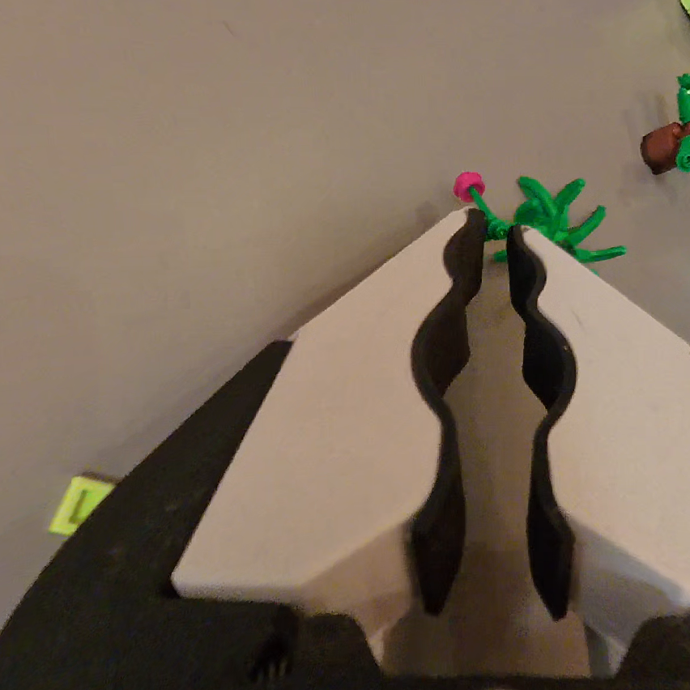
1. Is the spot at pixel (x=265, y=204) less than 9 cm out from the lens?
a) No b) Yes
a
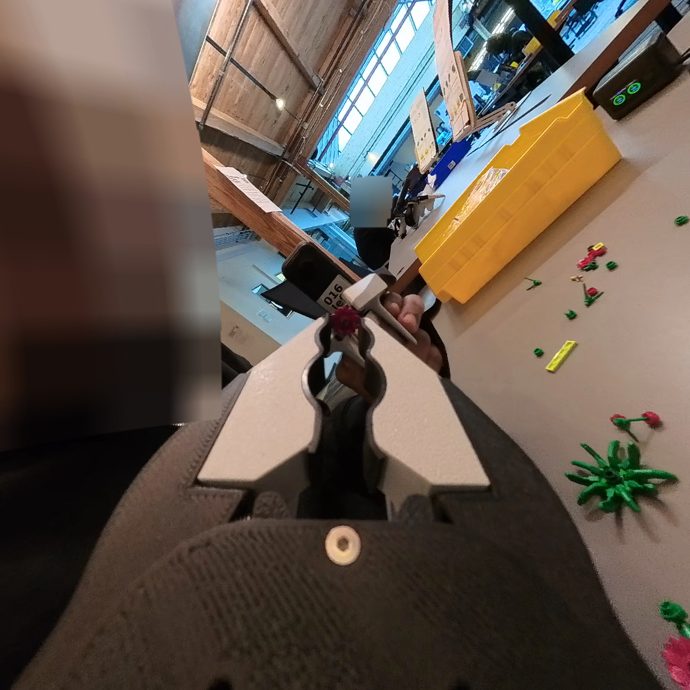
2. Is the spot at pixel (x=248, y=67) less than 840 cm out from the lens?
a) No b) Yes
b
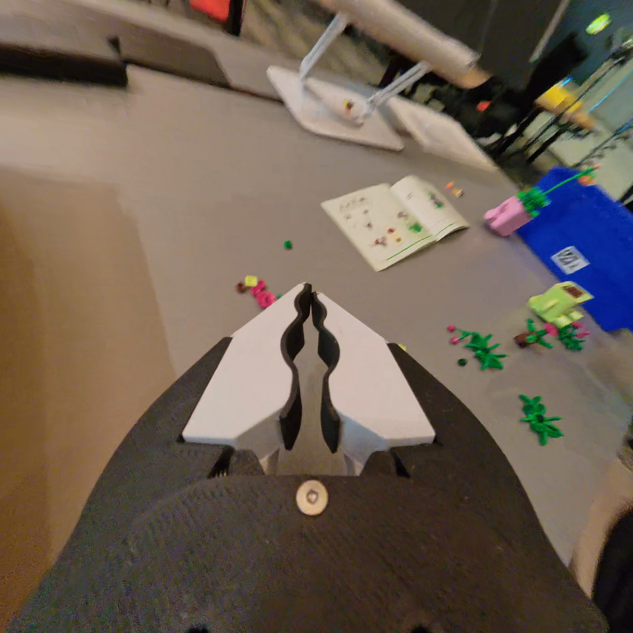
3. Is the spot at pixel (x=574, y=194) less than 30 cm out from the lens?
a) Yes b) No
b
